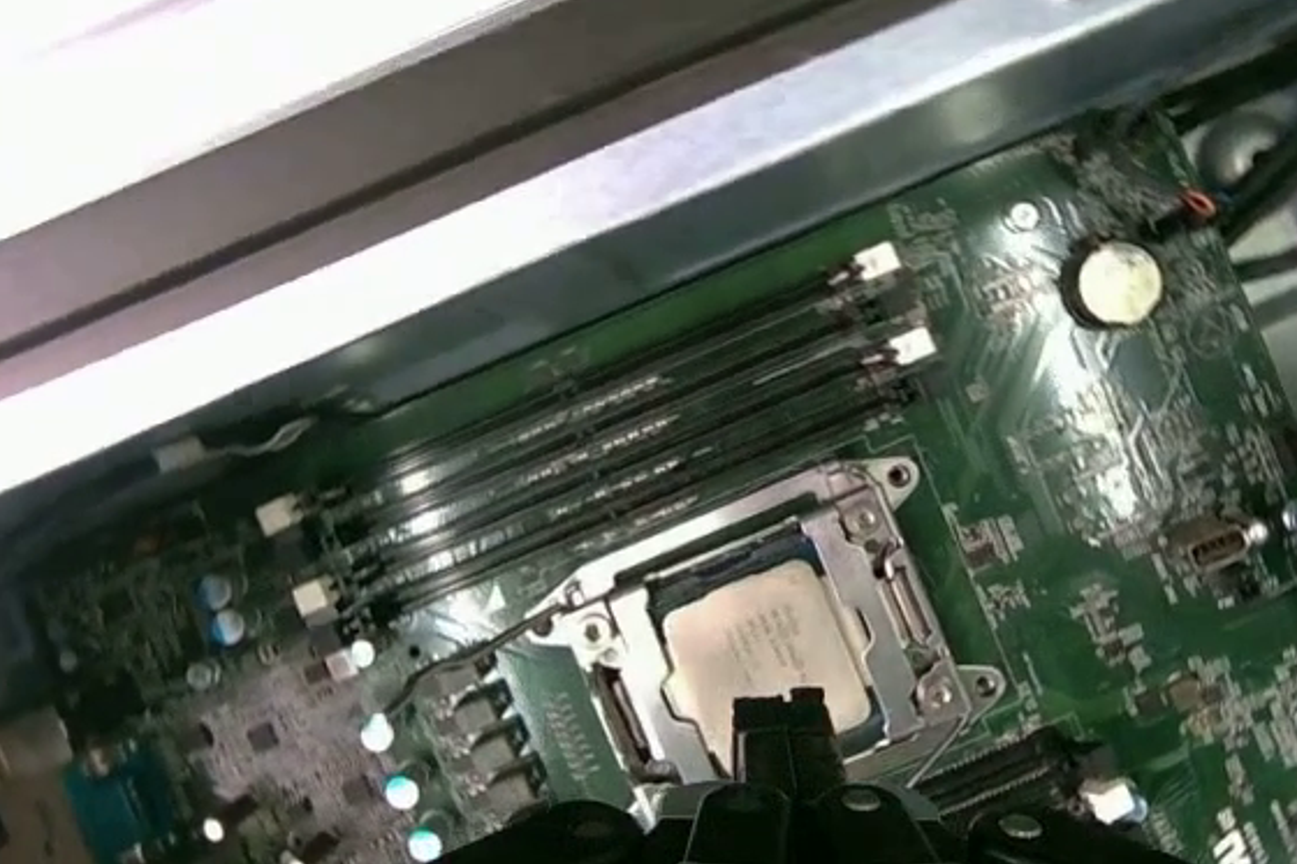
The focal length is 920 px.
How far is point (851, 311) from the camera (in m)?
0.220
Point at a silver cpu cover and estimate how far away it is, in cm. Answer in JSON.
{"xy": [783, 589], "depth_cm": 21.6}
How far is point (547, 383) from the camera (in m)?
0.222
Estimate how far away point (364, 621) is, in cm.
21.4
